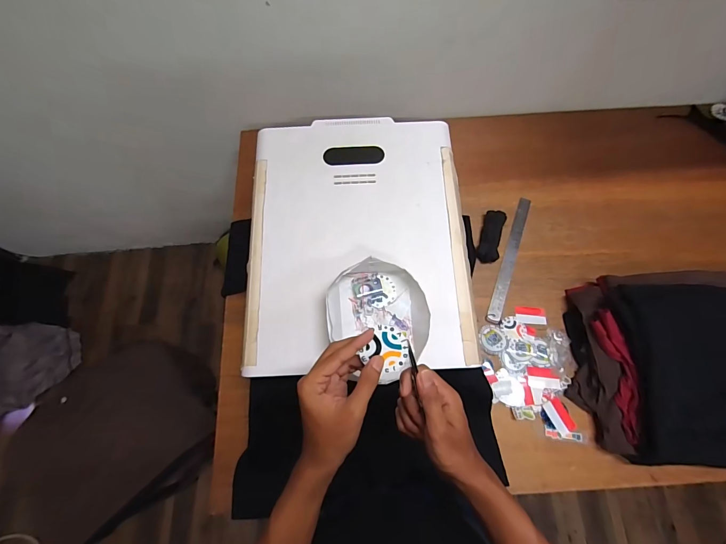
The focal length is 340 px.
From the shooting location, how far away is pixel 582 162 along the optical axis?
0.885 meters

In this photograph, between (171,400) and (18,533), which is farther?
(18,533)

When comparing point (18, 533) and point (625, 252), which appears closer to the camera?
point (625, 252)

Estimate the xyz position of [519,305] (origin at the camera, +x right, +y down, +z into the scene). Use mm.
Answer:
(351, 75, 760)

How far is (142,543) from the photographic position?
1.328 m

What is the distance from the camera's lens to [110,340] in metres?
1.522

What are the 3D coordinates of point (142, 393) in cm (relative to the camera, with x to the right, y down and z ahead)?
(-66.0, 36.2, 101.4)

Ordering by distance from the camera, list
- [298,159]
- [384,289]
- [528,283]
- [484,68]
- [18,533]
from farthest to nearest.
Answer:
[18,533] → [484,68] → [528,283] → [298,159] → [384,289]

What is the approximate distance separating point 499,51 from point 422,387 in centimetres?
103.9

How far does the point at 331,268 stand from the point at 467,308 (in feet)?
0.831

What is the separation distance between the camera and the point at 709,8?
68.2 centimetres

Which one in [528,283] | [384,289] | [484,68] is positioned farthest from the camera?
[484,68]

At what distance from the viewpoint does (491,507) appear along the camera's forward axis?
355mm

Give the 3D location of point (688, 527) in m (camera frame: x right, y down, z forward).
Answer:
(1.229, 0.964, 1.279)

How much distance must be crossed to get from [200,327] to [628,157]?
165.6cm

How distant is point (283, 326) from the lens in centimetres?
58.6

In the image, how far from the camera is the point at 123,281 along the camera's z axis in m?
1.663

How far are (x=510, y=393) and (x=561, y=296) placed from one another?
9.82 inches

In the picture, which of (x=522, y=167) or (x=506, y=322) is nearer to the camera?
(x=506, y=322)

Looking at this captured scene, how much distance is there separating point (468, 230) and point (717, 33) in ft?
2.086

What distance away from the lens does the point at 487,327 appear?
2.429ft

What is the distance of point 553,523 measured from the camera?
4.230 feet

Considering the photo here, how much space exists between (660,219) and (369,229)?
714mm
